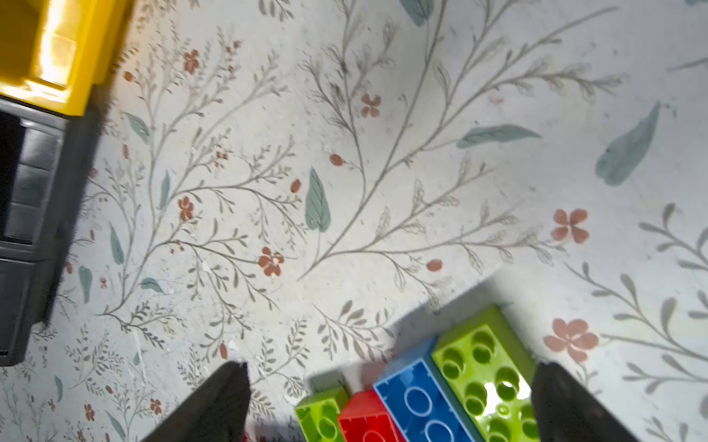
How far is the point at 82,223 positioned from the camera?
32.4 cm

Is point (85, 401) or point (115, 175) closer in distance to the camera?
point (115, 175)

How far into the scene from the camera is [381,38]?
0.163m

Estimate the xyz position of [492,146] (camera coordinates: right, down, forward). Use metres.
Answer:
(0.061, -0.031, 0.148)

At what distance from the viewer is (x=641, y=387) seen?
14.0 cm

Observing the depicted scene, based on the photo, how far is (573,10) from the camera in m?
0.121

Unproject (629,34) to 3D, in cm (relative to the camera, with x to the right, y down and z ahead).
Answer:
(10.2, -6.4, 11.4)

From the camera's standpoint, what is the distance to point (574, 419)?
0.075 meters

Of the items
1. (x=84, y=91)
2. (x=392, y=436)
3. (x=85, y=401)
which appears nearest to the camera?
(x=392, y=436)

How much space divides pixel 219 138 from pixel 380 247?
122mm

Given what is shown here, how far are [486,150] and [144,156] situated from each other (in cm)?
23.7

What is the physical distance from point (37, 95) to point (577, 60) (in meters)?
0.297

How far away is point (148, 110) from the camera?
256 mm

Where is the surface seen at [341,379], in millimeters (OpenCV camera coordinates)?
(-6, 84, 219)

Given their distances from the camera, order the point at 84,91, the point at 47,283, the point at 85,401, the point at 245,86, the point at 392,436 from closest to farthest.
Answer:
the point at 392,436, the point at 245,86, the point at 84,91, the point at 47,283, the point at 85,401

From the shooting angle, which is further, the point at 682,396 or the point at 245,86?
the point at 245,86

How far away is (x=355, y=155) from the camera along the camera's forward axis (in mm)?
184

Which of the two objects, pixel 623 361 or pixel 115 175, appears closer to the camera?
pixel 623 361

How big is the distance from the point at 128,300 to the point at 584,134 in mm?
335

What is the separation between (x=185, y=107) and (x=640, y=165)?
0.823 ft

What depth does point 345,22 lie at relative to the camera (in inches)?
6.70

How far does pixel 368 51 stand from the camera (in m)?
0.167

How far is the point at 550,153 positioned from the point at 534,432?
4.19 inches
